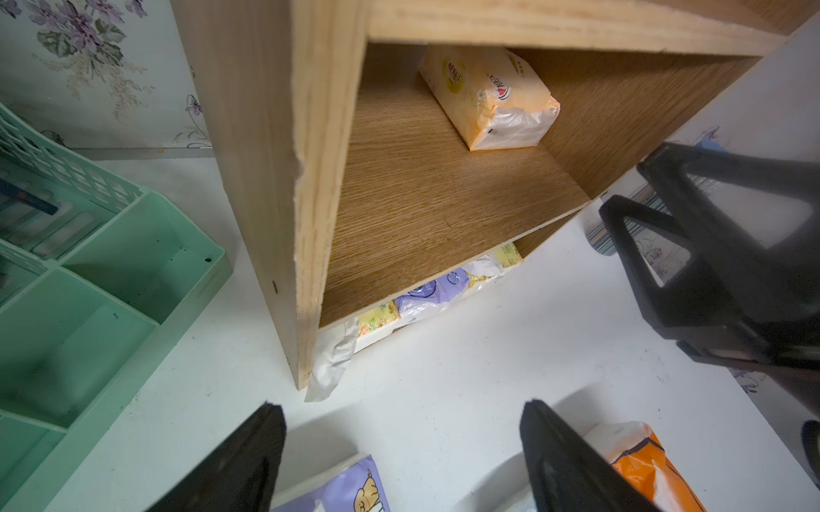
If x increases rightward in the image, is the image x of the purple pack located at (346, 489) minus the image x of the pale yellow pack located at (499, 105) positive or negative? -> Negative
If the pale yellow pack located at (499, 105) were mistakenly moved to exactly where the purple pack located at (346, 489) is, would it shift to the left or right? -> Left
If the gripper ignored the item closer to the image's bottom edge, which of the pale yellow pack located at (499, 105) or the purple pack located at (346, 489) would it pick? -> The pale yellow pack
